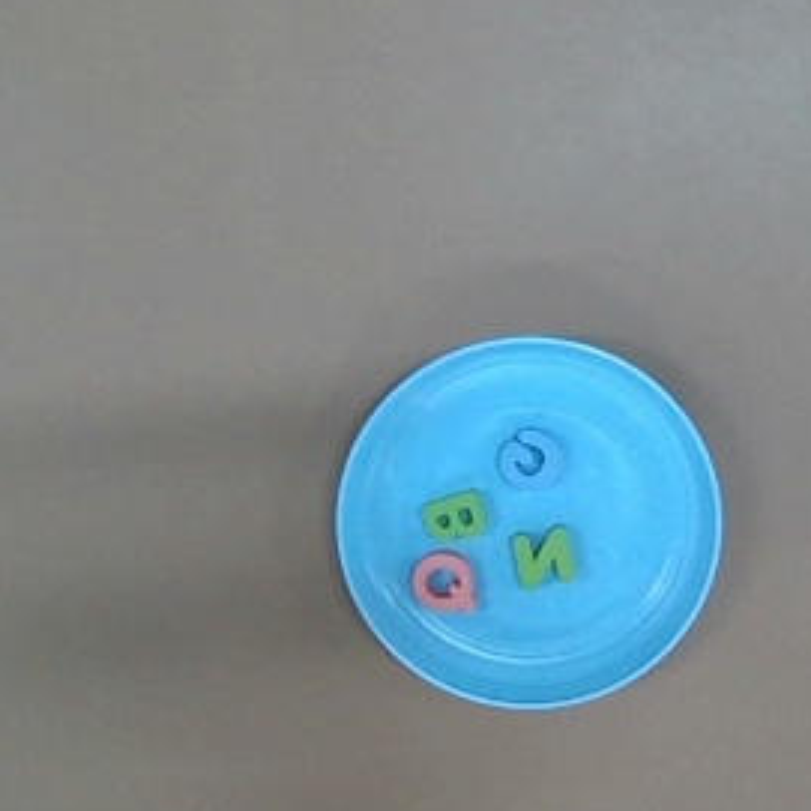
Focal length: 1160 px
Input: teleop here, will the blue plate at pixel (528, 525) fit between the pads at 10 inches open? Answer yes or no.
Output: yes
